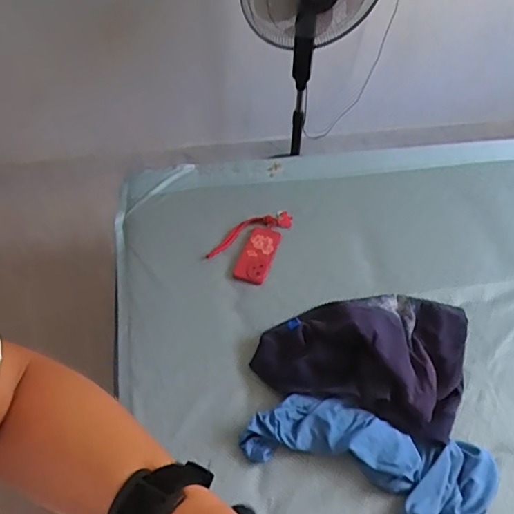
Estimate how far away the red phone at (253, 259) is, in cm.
124.2
